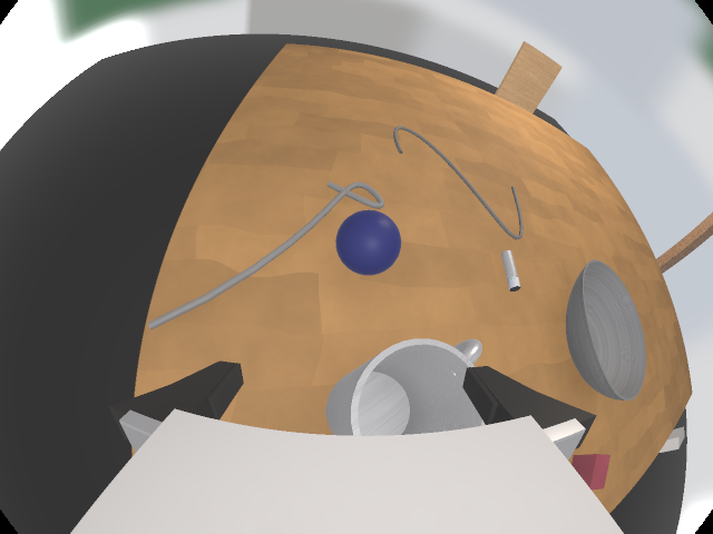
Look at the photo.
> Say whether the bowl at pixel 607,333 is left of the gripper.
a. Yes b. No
b.
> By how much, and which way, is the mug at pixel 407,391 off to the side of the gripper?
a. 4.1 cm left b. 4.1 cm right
b.
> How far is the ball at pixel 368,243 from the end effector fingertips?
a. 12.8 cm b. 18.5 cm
a.
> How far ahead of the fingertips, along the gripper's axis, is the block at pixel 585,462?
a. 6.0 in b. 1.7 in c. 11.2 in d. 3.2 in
b.
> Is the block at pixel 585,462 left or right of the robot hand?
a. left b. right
b.
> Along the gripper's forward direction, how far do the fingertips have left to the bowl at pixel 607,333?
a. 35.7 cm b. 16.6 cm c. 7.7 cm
b.
